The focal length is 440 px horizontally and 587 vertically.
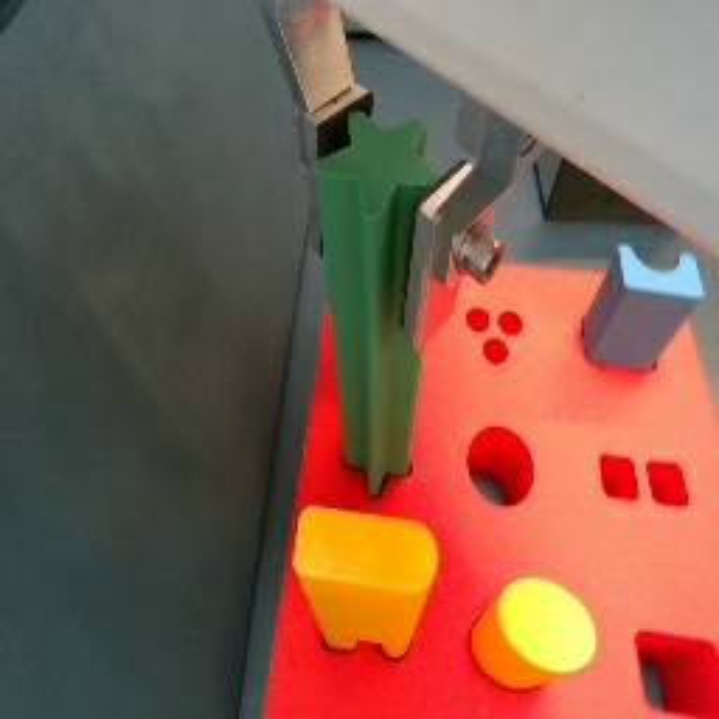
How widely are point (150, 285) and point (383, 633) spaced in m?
0.193

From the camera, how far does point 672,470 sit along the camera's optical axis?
0.236m

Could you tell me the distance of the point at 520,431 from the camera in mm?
246

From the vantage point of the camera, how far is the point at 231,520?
0.257 metres

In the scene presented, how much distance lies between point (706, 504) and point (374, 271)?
216 mm

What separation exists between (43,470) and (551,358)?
27.1cm

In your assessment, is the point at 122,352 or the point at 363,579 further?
the point at 122,352

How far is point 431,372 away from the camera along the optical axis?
26.4 centimetres

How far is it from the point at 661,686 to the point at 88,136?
0.386 meters

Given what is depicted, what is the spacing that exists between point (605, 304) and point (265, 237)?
0.765 feet

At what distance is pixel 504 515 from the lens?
0.742 ft

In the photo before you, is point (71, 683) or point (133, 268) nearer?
point (71, 683)

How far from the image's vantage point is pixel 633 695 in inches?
7.53

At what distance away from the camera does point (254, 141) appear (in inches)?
13.93

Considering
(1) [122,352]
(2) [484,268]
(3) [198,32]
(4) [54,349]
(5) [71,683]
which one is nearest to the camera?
(2) [484,268]

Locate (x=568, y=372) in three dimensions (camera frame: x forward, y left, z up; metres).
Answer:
(0.261, -0.130, -0.004)

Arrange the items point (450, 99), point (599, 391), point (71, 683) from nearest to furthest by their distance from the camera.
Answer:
point (71, 683) → point (599, 391) → point (450, 99)

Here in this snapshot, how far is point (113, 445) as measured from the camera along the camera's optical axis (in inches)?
8.61

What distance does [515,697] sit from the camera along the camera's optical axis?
7.56 inches

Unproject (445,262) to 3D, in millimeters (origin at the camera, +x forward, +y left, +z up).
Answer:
(109, -23, 19)

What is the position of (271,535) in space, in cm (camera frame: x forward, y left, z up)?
(27.4, 5.0, -8.1)

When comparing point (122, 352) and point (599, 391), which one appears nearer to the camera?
point (122, 352)

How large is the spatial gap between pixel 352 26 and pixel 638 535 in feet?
1.590
